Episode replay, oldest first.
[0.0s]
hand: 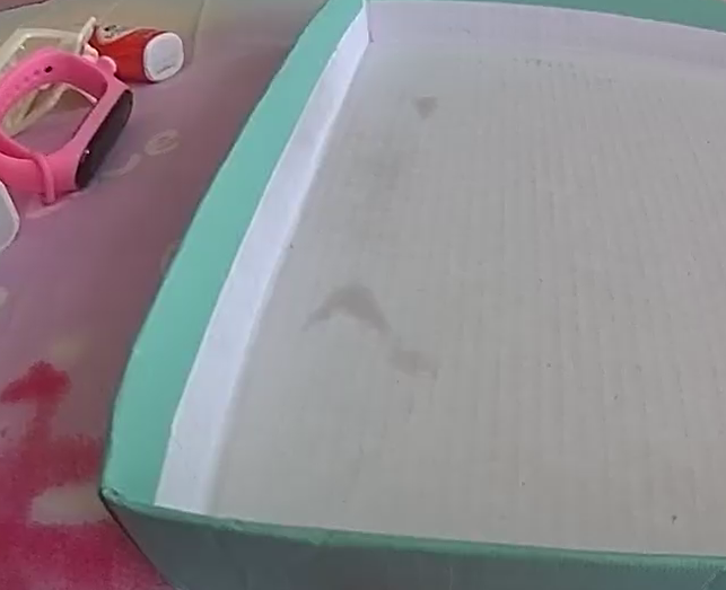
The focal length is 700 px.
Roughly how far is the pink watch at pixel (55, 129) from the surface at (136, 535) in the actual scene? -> about 200 millimetres
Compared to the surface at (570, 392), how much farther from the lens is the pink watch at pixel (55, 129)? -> about 114 millimetres
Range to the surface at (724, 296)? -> about 149 millimetres
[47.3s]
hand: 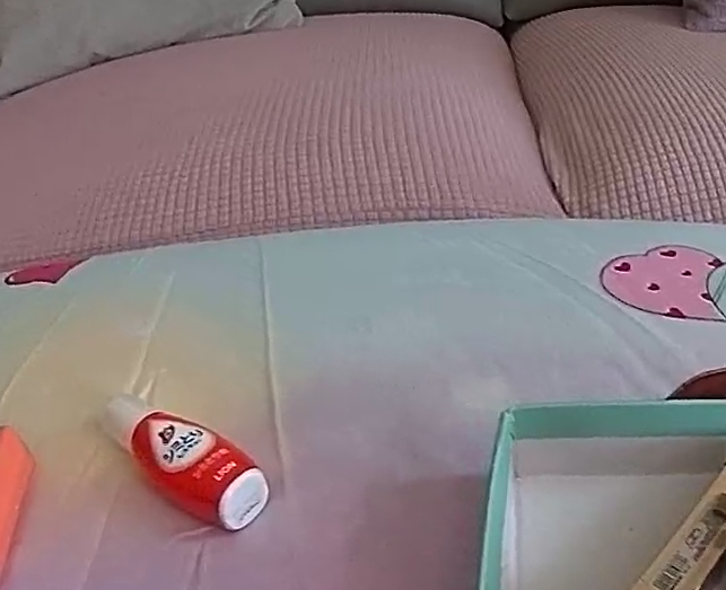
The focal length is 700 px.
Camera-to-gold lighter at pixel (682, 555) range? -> about 156 millimetres
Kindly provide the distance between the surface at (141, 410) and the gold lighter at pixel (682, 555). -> about 190 millimetres
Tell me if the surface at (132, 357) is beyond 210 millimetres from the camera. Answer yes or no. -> yes
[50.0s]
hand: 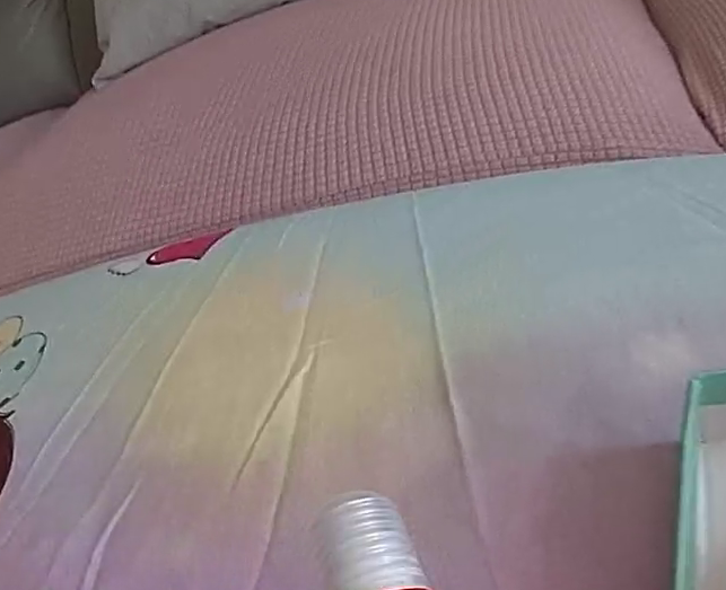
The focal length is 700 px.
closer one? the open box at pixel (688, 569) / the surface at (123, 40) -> the open box at pixel (688, 569)
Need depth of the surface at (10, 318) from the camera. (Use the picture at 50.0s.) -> about 422 millimetres
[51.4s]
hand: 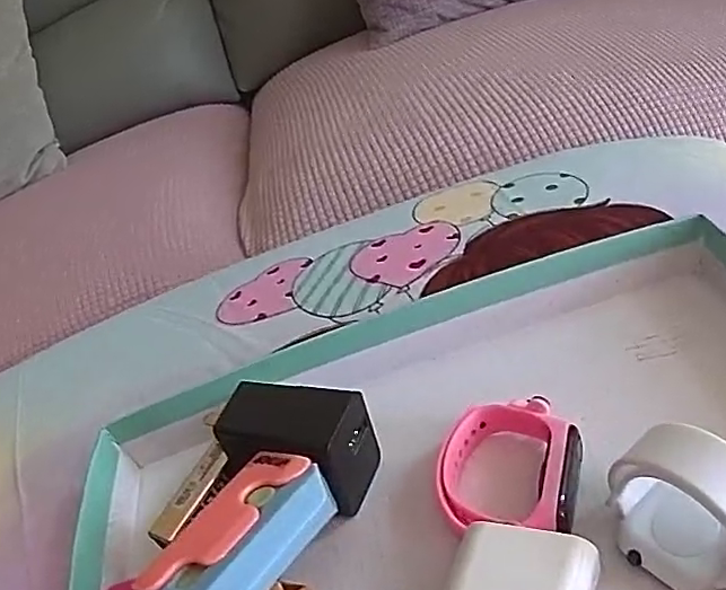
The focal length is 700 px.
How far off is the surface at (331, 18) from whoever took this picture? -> about 909 millimetres
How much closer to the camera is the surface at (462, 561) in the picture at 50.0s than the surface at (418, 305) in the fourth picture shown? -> 103 millimetres
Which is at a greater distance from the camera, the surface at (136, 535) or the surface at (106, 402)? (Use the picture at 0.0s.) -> the surface at (106, 402)
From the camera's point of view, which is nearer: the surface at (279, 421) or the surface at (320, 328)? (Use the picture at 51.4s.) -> the surface at (279, 421)
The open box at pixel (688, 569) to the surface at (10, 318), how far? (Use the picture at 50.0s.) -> about 422 millimetres
